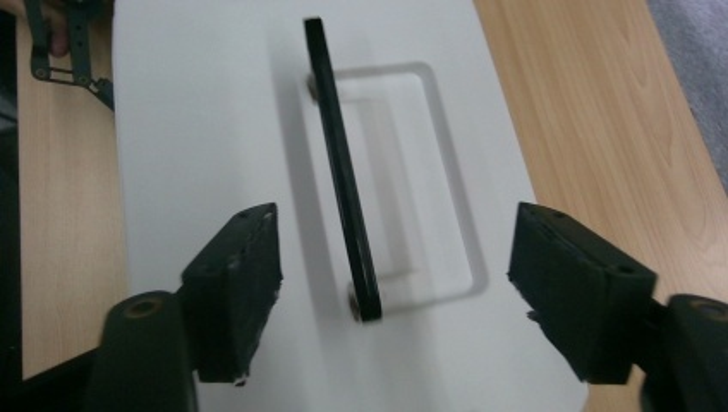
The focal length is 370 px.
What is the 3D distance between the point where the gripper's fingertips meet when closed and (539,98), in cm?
30.8

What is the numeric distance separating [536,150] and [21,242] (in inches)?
16.75

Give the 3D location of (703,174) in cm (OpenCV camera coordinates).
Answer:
(32.5, -3.0, 35.5)

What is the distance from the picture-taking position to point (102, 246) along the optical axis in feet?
0.92

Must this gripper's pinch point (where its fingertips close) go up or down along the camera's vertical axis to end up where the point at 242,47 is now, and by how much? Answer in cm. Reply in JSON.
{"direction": "up", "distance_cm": 8.4}

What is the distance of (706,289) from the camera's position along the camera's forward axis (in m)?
0.33

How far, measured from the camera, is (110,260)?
0.28 meters

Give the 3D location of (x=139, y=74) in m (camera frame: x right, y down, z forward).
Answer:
(-0.103, -0.060, 0.171)

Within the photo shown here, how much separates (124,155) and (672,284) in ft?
1.38

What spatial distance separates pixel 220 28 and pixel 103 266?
205 millimetres

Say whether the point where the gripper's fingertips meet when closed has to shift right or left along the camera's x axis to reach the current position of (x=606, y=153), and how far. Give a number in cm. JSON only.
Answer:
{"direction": "right", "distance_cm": 22.0}

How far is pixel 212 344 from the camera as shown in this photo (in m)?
0.07

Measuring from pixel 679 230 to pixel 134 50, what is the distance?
0.44 meters

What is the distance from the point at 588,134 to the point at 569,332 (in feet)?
1.09

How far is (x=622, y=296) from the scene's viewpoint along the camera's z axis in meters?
0.07

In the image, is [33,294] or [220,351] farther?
[33,294]

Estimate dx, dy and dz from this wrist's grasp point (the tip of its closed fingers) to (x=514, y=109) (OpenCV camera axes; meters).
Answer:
(0.132, -0.097, 0.235)

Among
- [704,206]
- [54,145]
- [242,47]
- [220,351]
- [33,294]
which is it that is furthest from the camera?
[704,206]

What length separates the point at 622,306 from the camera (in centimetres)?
6.8

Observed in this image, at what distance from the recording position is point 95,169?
29.4 cm

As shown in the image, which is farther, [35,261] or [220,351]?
[35,261]

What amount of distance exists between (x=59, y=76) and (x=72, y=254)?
0.14 m

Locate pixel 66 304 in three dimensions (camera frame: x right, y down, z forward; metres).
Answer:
(-0.216, 0.072, 0.269)

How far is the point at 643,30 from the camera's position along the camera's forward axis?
1.268 feet

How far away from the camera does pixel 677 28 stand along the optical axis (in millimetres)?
1232

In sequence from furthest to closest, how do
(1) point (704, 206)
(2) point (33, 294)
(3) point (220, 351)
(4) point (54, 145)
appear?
(1) point (704, 206)
(4) point (54, 145)
(2) point (33, 294)
(3) point (220, 351)

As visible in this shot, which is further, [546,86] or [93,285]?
[546,86]
